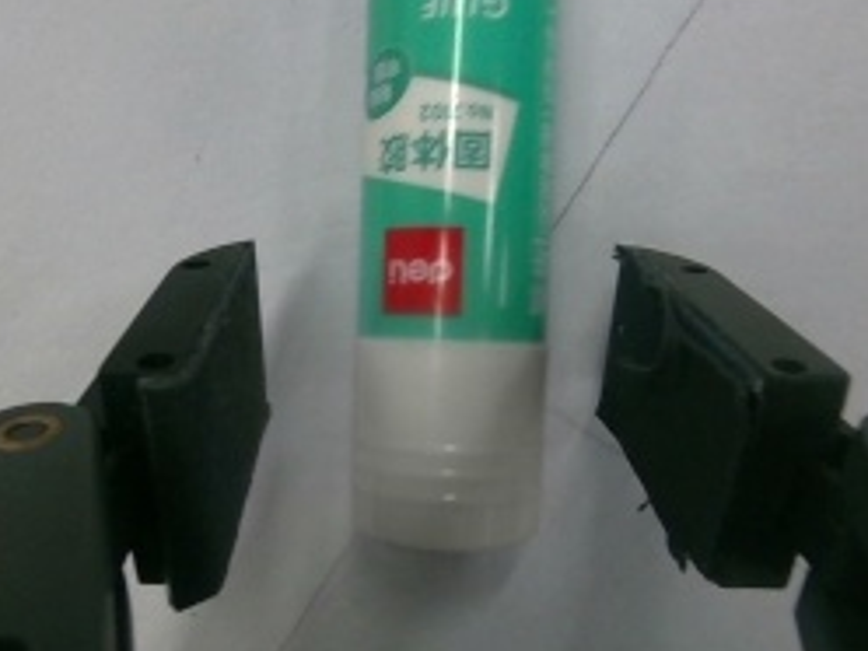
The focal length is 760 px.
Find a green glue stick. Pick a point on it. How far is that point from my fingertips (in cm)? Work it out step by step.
Where the fingertips would meet: pixel (418, 345), depth: about 10.8 cm
Green glue stick: pixel (460, 75), depth: about 8.7 cm
Forward = object depth - fingertip depth = 8.7 - 10.8 = -2.1 cm
Right of the fingertips: about 0.4 cm
Down from the fingertips: about -3.0 cm
Straight-line distance = sqrt(forward^2 + right^2 + down^2) = sqrt((-2.1)^2 + 0.4^2 + (-3.0)^2) = 3.7 cm
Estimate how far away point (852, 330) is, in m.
0.11
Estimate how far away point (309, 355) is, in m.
0.12
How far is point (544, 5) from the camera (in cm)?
9.0
